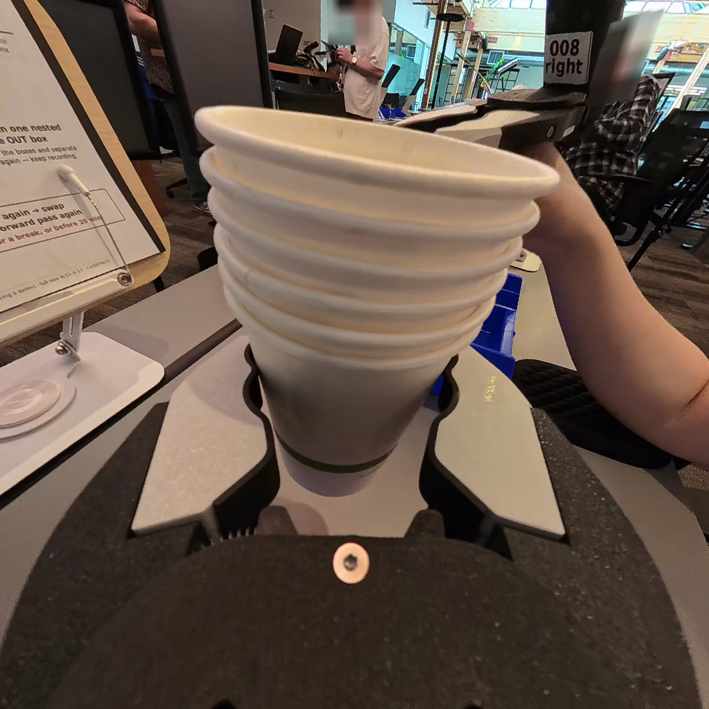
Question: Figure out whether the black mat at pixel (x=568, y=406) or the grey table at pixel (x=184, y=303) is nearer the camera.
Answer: the black mat

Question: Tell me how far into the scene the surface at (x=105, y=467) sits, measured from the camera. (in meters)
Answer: around 0.068m

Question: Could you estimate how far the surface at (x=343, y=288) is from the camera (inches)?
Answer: around 2.5in

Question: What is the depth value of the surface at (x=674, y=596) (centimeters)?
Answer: around 24.6cm

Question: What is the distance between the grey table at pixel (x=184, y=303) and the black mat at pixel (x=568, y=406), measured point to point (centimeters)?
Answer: around 57.8cm

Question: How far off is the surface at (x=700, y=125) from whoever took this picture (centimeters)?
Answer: around 163.8cm

